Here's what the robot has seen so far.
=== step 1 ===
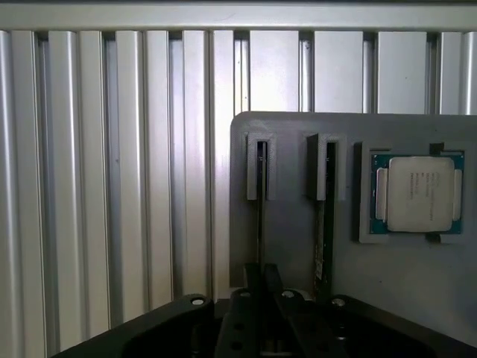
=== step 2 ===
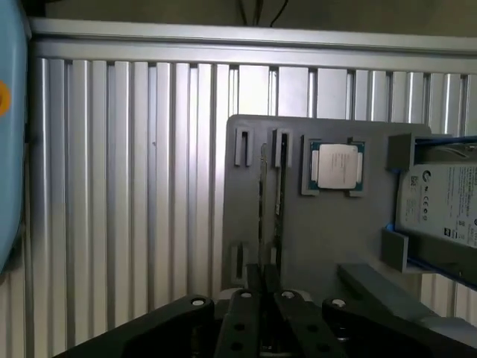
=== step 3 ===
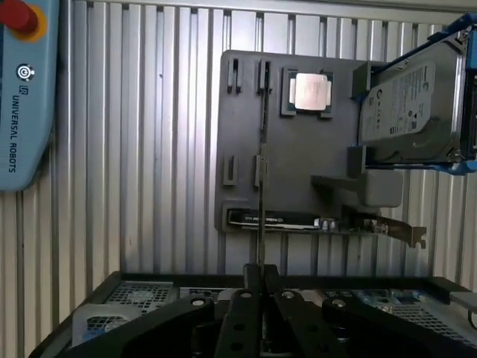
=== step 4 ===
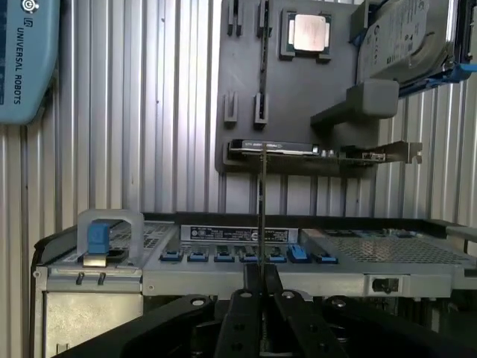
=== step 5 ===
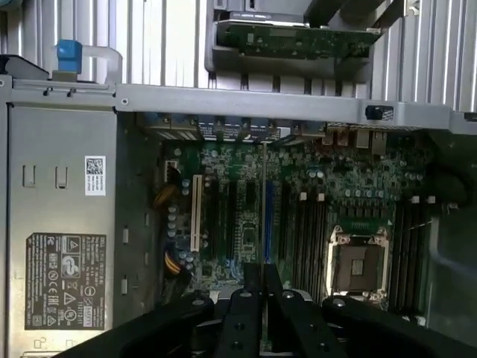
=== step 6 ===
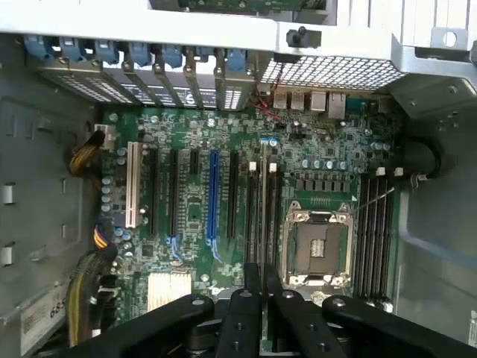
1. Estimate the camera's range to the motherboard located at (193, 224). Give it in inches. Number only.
12.3
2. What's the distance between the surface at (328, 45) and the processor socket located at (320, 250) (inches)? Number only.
8.8
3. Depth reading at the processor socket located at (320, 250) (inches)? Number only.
12.7
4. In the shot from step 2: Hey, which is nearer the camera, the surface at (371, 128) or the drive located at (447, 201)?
drive located at (447, 201)
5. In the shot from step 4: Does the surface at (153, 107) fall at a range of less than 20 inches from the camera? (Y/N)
Y
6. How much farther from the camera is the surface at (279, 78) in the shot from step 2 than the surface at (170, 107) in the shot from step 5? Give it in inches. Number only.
4.2
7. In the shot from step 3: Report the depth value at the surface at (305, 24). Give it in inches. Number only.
14.1
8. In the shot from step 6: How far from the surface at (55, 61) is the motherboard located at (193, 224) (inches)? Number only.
7.4
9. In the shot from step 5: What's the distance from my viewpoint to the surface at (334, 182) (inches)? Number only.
13.8
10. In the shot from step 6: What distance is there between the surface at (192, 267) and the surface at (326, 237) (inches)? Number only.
5.9
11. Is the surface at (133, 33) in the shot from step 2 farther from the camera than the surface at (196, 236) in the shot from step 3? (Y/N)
N
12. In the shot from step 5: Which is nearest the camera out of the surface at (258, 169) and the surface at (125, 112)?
surface at (125, 112)
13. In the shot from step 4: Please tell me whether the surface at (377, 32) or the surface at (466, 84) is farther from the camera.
surface at (466, 84)
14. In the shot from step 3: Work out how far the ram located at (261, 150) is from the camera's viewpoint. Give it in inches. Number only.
13.4
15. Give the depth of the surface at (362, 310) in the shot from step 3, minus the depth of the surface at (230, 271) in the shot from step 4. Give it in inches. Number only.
-4.4
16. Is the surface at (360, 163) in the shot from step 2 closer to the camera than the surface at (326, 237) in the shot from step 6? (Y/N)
Y
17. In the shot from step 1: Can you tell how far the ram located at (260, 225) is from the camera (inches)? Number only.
6.5
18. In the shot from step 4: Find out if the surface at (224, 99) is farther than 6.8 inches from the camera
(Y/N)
Y
